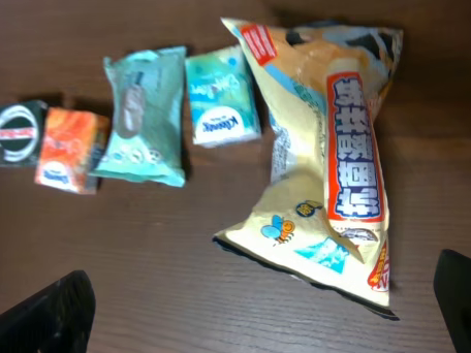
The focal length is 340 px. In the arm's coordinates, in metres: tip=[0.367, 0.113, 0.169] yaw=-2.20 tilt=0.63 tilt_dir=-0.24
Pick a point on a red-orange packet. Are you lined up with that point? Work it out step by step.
Red-orange packet: at (75, 128)
Spot straight below the gripper: (299, 255)
Error right in the picture: about -0.203 m
Error up in the picture: about 0.097 m
Picture right, in the arm's axes = (cos(yaw), sin(yaw)) = (cos(-2.20), sin(-2.20)) = (-0.589, -0.808)
Picture up, in the arm's axes = (-sin(yaw), cos(yaw)) = (0.808, -0.589)
Move = error right * picture right + error up * picture up = -0.203 * (-0.589, -0.808) + 0.097 * (0.808, -0.589) = (0.198, 0.107) m
New position = tip + move = (0.367, 0.113) + (0.198, 0.107) = (0.565, 0.220) m
Distance to move = sqrt(0.198^2 + 0.107^2) = 0.225 m
Lined up (within 0.02 m)? 0.225 >= 0.02, so no
